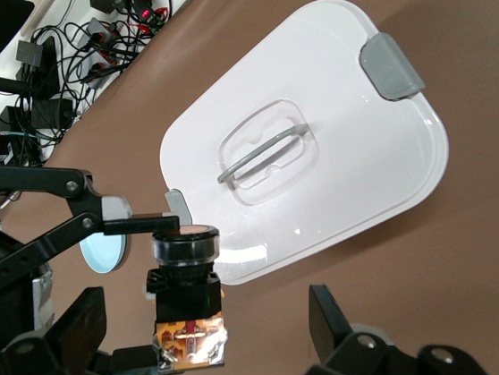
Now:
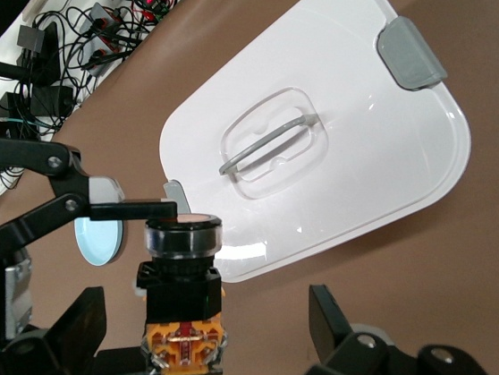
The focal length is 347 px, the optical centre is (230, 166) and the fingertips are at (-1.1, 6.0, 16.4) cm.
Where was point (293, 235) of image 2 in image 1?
[291, 238]
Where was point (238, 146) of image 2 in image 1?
[234, 155]
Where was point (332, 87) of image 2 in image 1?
[320, 98]
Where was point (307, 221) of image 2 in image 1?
[302, 224]
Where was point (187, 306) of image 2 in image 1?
[191, 307]
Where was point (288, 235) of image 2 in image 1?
[285, 238]
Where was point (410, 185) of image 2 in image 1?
[395, 188]
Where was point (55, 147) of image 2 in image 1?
[72, 172]
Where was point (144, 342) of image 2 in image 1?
[155, 339]
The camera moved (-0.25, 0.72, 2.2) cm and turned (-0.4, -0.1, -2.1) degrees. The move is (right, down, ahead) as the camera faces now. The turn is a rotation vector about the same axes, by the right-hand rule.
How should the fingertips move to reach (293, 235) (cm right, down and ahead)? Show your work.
In image 1: (291, 238)
Lens distortion: small
Corrected for the turn = (291, 238) rotated by (0.4, 0.1, 2.1) degrees = (289, 238)
Disparity in x = 289 - 293 = -4 px, too small to triangulate
Depth by eye ≈ 35.7 cm
Right of the camera ≈ 6.6 cm
Down from the camera ≈ 7.2 cm
Offset = (right, down, depth) - fingertips = (6.6, 7.2, 35.7) - (-1.1, 6.0, 16.4) = (7.7, 1.2, 19.3) cm
Would closing now pinch that exact spot? no
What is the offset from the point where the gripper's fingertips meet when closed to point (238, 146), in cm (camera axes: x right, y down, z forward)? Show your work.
In image 1: (234, 155)
Lens distortion: small
Corrected for the turn = (234, 155) rotated by (0.4, 0.1, 2.1) degrees = (235, 153)
Disparity in y = 153 - 146 = 7 px, too small to triangulate
Depth by eye ≈ 40.5 cm
Right of the camera = (x - centre x) * depth / focal length = (238 - 230) * 40.5 / 347 = 0.9 cm
Down from the camera = (y - centre y) * depth / focal length = (146 - 166) * 40.5 / 347 = -2.3 cm
Offset = (right, down, depth) - fingertips = (0.9, -2.3, 40.5) - (-1.1, 6.0, 16.4) = (2.0, -8.3, 24.1) cm
Would closing now pinch that exact spot? no
